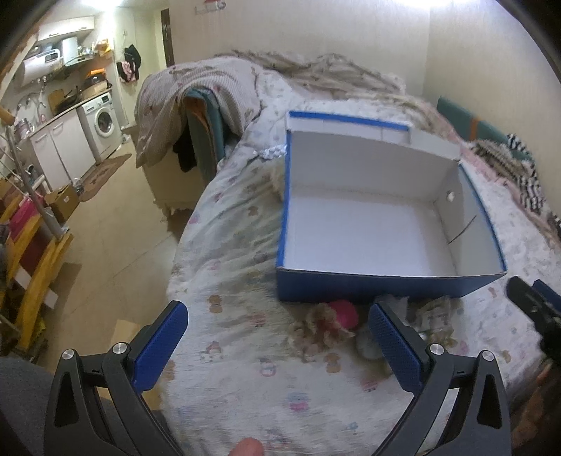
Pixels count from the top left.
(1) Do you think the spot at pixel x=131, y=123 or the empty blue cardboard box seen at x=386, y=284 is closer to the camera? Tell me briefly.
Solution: The empty blue cardboard box seen at x=386, y=284 is nearer.
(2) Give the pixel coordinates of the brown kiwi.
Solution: I can't answer that: there isn't a brown kiwi in the photo.
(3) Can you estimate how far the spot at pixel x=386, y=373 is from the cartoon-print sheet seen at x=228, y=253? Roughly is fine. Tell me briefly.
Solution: About 12in apart.
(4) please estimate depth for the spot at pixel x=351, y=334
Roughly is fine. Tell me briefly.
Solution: Roughly 10in.
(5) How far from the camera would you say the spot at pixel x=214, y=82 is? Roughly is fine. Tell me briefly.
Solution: Roughly 18in from the viewpoint.
